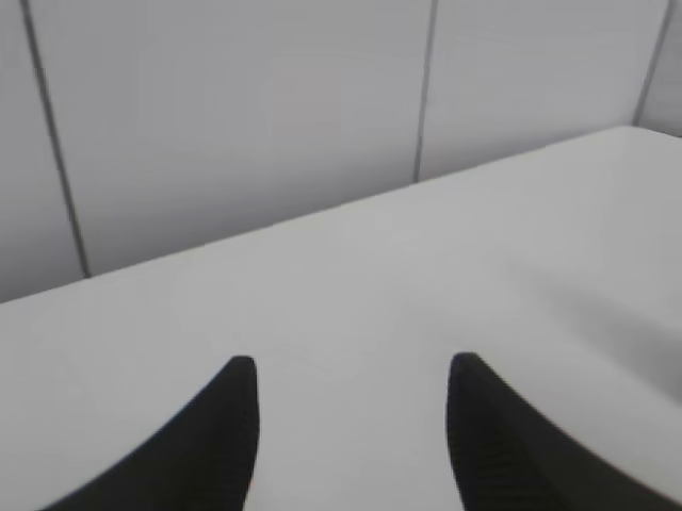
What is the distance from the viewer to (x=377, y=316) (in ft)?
1.154

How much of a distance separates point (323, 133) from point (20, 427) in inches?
15.29

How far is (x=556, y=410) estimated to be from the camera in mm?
285

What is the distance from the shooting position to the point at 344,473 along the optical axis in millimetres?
247

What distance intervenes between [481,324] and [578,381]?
0.067 meters

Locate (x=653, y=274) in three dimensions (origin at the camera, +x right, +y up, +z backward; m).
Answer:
(0.238, -0.027, -0.403)

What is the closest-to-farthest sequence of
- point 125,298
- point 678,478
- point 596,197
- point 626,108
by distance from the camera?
1. point 678,478
2. point 125,298
3. point 596,197
4. point 626,108

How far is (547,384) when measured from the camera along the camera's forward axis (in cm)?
30.1

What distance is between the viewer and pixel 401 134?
0.612 m

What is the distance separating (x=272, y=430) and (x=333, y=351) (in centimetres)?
6.7

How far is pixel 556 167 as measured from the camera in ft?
1.894

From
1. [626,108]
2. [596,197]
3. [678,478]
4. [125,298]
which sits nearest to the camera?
[678,478]

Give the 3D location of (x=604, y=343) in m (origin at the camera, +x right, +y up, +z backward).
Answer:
(0.166, -0.066, -0.332)

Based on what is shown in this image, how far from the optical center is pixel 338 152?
58.2cm

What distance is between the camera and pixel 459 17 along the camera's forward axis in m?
0.586

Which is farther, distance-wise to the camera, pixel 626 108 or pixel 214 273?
pixel 626 108

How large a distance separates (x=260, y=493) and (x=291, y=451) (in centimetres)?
2.5

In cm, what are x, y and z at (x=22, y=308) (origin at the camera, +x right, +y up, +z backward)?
(-21.8, -4.8, -36.2)

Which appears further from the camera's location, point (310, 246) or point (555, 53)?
point (555, 53)

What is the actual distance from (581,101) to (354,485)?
0.687 metres

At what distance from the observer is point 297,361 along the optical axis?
1.029 feet

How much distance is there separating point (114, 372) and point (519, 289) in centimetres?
27.4
